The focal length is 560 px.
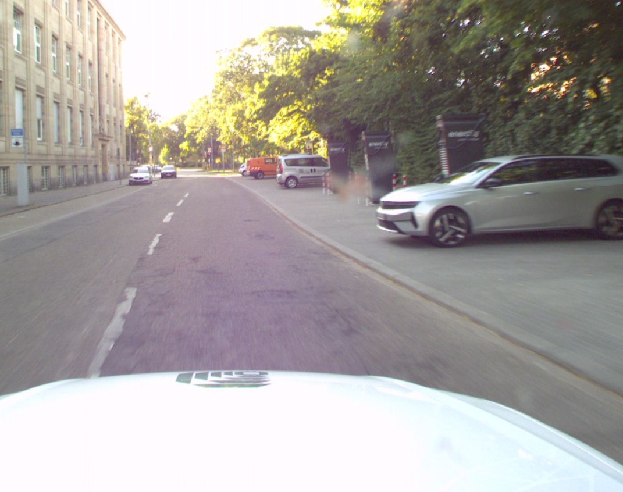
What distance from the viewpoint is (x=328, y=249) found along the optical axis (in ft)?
34.7

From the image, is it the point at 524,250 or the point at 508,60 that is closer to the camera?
the point at 524,250

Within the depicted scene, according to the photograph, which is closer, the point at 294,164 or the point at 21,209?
the point at 21,209

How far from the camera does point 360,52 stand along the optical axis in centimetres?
2761

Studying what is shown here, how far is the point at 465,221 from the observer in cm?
998

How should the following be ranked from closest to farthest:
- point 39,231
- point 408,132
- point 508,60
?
point 39,231 → point 508,60 → point 408,132

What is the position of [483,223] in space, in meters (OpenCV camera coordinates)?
(2.75, -0.44, 10.06)

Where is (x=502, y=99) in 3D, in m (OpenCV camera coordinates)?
(5.97, -4.74, 18.88)

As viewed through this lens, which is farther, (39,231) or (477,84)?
(477,84)

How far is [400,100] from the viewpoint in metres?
25.1

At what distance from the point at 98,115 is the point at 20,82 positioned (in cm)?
1805

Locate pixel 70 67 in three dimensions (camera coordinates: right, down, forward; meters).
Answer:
(-17.39, -12.62, 37.14)

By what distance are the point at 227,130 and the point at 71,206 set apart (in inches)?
2015

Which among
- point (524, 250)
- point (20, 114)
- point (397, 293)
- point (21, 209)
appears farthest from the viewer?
point (20, 114)

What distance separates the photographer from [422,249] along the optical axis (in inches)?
389

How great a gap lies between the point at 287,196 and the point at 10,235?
13908mm

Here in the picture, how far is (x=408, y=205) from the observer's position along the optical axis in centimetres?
1000

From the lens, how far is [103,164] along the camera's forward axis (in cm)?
4790

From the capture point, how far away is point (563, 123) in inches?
596

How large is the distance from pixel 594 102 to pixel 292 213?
326 inches

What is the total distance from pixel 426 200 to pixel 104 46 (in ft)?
150

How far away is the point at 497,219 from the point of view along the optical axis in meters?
10.0

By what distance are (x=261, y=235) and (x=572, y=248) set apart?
574 centimetres
